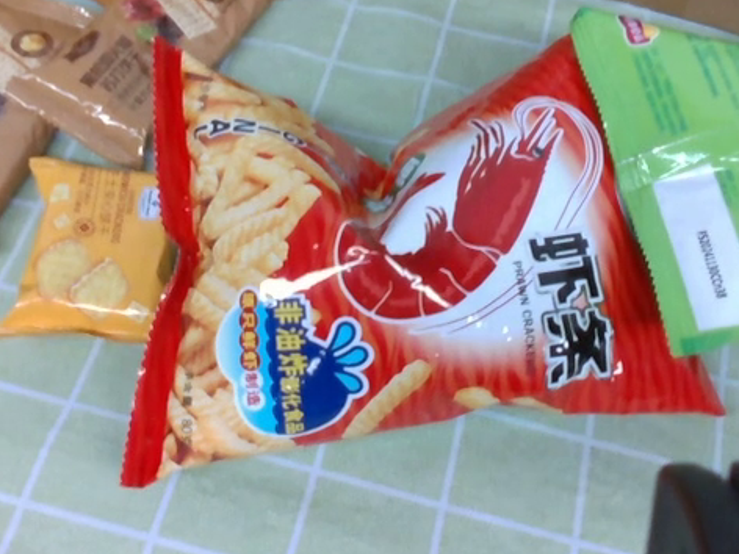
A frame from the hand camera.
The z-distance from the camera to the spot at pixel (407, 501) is 34 cm.
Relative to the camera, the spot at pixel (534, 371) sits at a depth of 32 cm.
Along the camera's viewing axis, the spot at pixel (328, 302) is 30 cm out.
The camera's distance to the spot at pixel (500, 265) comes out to 32 cm.
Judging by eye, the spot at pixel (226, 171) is 32 cm from the camera.
